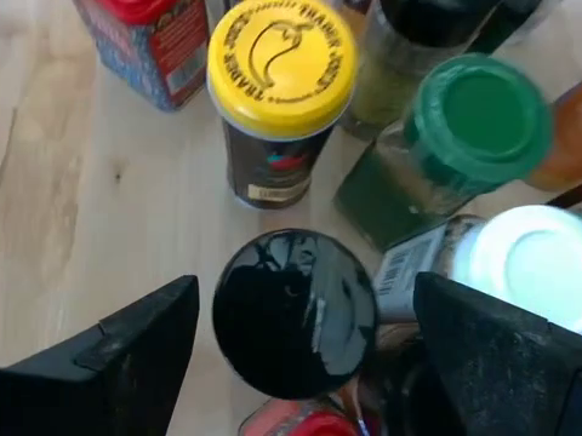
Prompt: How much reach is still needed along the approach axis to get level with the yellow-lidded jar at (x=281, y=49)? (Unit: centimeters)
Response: 3.6 centimeters forward.

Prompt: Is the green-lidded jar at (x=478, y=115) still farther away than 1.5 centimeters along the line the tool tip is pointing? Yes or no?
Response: yes

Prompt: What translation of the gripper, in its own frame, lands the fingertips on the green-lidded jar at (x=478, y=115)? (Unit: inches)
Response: It's 2.2 inches right, 1.8 inches up and 1.1 inches forward in the gripper's frame.

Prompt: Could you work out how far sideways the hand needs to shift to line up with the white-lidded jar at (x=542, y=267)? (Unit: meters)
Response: That's 0.070 meters right.

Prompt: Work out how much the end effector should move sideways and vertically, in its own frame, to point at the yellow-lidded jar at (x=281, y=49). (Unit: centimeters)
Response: Move 0.5 centimeters left and 6.4 centimeters up.

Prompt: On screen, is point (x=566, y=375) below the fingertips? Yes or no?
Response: Yes.

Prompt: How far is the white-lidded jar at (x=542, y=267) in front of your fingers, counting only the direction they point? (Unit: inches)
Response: 0.2 inches forward.

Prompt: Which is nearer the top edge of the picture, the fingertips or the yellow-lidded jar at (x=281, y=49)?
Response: The yellow-lidded jar at (x=281, y=49) is nearer the top of the picture than the fingertips.

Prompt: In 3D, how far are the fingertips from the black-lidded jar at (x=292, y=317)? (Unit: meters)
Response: Close to 0.009 meters.

